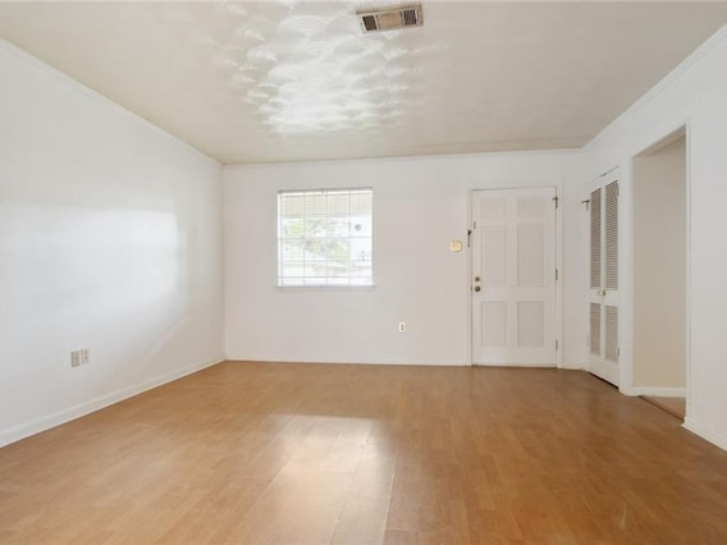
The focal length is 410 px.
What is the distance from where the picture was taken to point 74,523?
6.09 ft

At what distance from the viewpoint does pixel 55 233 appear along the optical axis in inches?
122

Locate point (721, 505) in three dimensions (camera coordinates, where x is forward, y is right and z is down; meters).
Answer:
(2.03, 1.74, 1.13)

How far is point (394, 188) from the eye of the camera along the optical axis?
5.38 meters

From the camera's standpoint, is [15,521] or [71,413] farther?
[71,413]

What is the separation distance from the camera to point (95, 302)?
11.4 feet

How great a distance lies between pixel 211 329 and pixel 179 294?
855 mm

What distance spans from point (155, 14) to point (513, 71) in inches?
96.0

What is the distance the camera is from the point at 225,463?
2.46 m

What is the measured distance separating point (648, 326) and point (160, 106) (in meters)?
4.90

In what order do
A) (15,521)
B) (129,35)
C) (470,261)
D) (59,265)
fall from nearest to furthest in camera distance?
(15,521), (129,35), (59,265), (470,261)

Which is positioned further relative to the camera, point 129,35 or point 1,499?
point 129,35

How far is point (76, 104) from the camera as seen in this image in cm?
328

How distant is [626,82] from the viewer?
10.8ft

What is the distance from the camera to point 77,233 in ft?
10.8

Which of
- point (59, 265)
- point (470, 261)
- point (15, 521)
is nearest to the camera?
point (15, 521)

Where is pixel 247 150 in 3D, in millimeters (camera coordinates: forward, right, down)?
(5033, -1414, -1490)

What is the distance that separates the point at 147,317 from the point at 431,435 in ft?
9.82

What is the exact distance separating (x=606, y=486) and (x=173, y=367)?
4.11m

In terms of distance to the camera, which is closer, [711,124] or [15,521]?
[15,521]

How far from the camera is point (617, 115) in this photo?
157 inches

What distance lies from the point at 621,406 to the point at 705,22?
113 inches

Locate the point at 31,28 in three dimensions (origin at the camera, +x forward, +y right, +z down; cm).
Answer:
(256, -207, -152)
